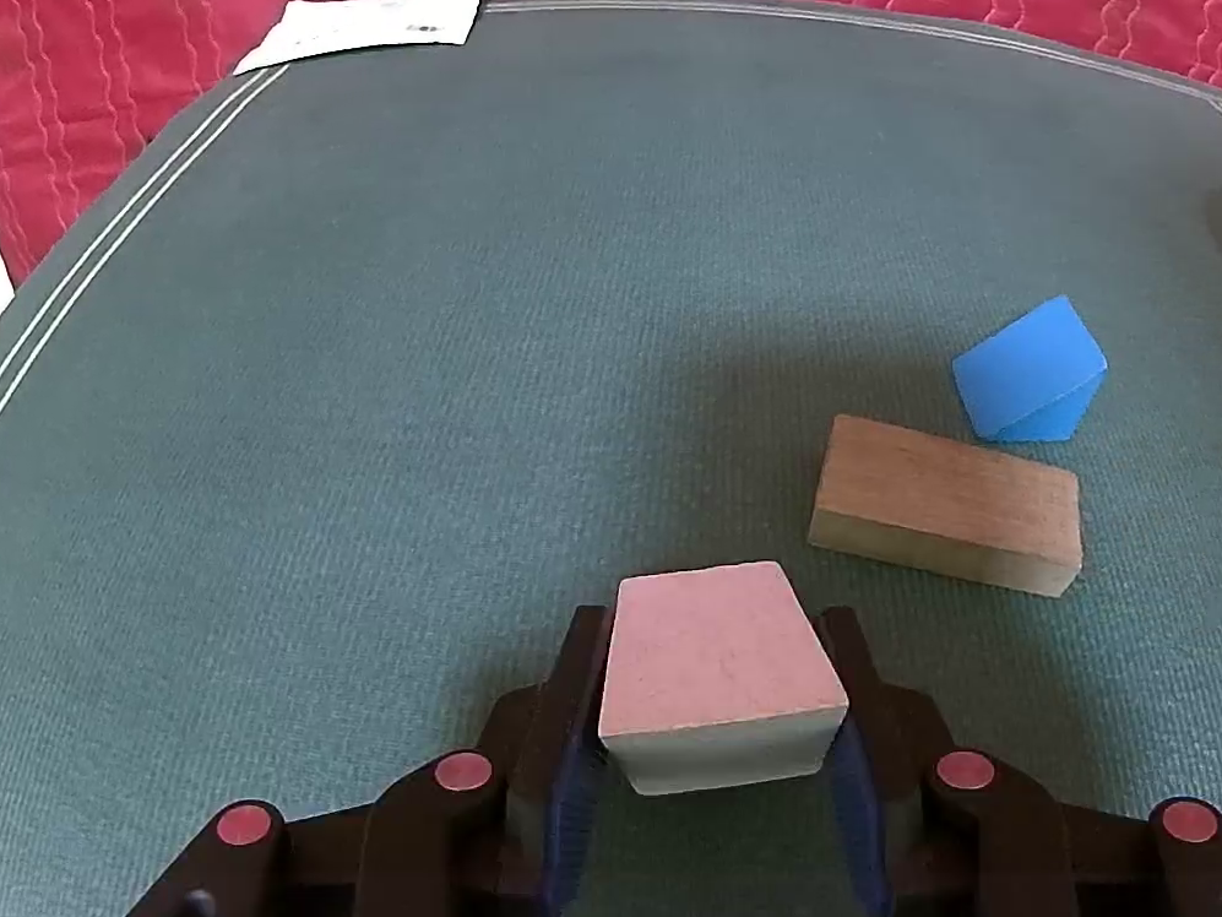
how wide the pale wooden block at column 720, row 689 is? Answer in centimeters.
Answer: ~3.1 cm.
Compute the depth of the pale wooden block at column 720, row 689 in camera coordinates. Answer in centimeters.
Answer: ~9.5 cm.
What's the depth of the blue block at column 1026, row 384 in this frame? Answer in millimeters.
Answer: ~181 mm.
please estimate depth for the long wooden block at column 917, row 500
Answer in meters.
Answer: ~0.152 m.
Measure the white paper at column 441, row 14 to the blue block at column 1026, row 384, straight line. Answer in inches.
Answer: ~15.4 in.
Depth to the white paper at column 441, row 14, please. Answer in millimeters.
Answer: ~380 mm.
